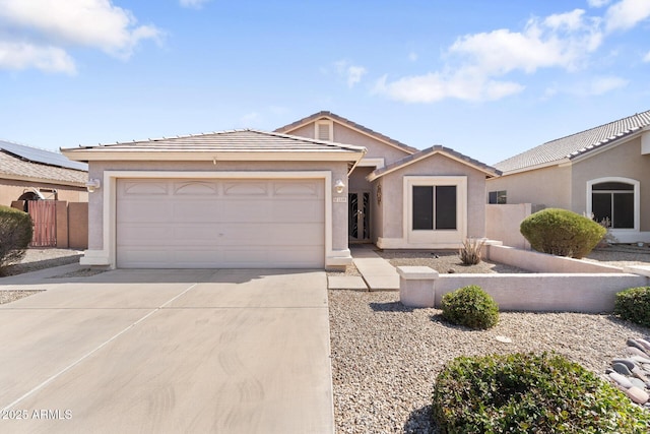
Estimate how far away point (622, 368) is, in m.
4.137
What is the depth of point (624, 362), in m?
4.242
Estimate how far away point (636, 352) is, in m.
4.605
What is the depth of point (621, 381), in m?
3.859
